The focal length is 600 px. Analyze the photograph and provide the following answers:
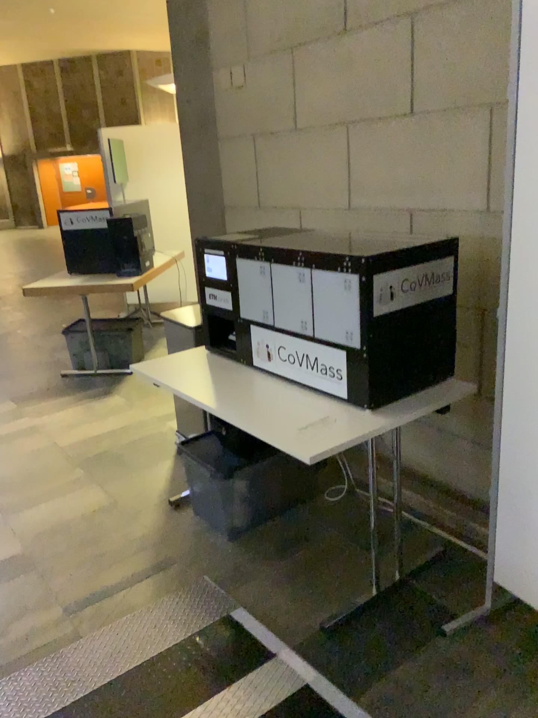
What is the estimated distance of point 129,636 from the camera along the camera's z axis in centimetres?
201

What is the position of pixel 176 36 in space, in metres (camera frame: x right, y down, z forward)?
(-0.55, -1.91, 3.62)

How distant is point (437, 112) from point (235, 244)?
984mm

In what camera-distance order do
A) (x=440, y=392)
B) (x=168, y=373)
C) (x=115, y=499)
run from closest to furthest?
(x=440, y=392) < (x=168, y=373) < (x=115, y=499)

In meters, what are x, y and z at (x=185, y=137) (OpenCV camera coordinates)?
(-0.52, -1.34, 3.74)

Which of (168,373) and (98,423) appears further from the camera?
(98,423)

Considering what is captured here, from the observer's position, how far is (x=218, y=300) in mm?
2568

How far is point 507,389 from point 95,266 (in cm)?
388

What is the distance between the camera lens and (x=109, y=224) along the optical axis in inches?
191

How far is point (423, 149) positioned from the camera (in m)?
2.53

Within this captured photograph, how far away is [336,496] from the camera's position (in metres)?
2.82

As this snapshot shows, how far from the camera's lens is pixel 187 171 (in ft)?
12.5

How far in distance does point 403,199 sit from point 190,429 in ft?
4.89

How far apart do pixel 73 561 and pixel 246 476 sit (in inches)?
30.9

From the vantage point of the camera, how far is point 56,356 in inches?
195

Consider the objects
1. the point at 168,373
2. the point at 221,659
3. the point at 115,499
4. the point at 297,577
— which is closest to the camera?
the point at 221,659

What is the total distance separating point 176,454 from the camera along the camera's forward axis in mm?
2758

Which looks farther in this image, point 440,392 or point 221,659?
point 440,392

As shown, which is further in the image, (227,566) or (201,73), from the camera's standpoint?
(201,73)

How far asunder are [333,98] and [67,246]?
282 cm

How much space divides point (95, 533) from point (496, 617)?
65.0 inches

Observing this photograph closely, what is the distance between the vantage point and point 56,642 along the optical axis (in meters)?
2.02

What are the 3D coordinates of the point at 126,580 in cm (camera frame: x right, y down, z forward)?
(-55, 89, 231)
